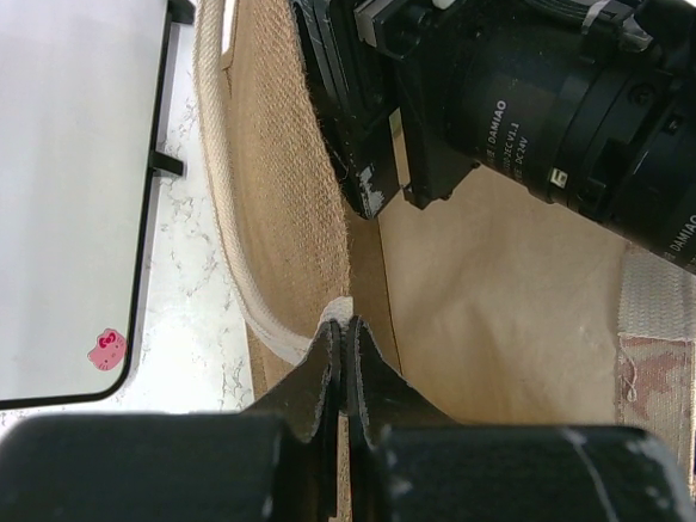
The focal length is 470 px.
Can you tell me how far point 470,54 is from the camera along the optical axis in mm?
138

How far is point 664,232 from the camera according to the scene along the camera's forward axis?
120mm

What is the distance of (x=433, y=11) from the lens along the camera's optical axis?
124mm

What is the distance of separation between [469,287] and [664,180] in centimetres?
19.3

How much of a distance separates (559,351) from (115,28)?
366 mm

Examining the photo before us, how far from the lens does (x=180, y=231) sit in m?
0.380

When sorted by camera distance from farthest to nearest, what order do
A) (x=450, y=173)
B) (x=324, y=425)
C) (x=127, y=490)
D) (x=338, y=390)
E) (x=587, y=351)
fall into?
(x=587, y=351) > (x=450, y=173) > (x=338, y=390) > (x=324, y=425) > (x=127, y=490)

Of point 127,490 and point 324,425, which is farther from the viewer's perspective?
point 324,425

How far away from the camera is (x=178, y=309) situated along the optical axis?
1.205ft

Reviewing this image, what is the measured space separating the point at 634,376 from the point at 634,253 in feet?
0.174

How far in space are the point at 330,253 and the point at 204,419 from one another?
118 mm

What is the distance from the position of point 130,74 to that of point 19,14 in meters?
0.077

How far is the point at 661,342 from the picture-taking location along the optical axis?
189 mm

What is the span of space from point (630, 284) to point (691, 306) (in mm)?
24

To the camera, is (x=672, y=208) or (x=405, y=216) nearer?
(x=672, y=208)

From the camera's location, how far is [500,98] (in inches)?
5.31

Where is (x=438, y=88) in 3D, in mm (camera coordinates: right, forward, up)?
(27, 141, 52)

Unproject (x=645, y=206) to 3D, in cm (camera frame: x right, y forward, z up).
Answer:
(7.7, 11.9, 1.4)

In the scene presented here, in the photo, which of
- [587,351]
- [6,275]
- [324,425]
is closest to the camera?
[324,425]

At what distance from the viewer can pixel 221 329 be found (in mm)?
373

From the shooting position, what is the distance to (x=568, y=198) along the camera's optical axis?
0.137 m

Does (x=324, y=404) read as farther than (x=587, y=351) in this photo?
No

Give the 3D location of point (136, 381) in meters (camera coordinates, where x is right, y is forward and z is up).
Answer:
(-0.161, 0.353, -0.092)
